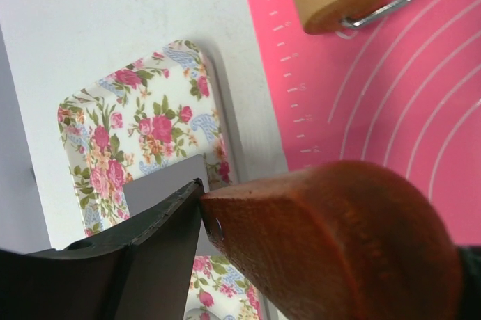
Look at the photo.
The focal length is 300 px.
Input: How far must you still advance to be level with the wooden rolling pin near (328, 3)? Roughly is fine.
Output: Still 5 cm.
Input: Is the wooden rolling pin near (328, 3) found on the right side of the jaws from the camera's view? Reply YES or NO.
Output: YES
